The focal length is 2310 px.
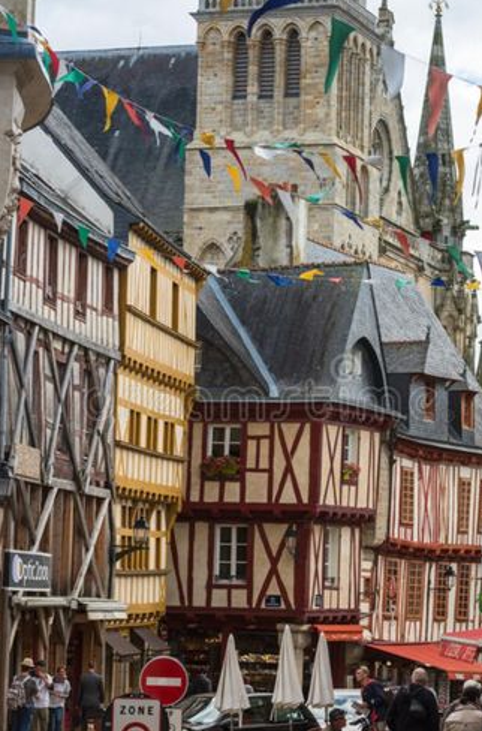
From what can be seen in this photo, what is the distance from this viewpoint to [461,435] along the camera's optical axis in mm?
53022

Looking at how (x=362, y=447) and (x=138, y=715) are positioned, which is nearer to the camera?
(x=138, y=715)

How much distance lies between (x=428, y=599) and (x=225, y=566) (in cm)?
839

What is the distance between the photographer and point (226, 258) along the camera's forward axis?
78.2 m

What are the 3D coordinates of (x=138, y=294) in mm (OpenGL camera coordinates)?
(-1768, 1226, -39912)

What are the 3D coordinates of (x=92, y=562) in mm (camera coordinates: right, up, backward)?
(-2335, -3086, -36260)

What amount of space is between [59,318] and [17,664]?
17.9 feet

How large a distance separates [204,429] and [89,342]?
8.96 meters

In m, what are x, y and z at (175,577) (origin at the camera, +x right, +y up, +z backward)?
(-1.25, -4.06, -44.33)

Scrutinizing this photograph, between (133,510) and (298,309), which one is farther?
(298,309)

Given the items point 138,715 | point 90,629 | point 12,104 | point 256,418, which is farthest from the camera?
point 256,418

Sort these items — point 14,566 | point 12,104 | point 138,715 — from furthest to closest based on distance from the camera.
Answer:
point 14,566, point 138,715, point 12,104

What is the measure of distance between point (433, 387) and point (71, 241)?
18161 millimetres

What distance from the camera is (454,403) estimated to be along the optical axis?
5334 centimetres

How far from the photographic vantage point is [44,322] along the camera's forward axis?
33.6m

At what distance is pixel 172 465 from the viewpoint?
141ft

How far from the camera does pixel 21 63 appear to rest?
10.9m

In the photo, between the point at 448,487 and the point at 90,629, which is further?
the point at 448,487

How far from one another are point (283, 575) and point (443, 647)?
18.0 metres

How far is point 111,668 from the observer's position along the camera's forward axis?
37774 millimetres

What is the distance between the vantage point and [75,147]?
40.2 meters

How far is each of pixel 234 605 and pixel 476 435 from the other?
11542mm

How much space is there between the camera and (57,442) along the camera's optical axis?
1358 inches
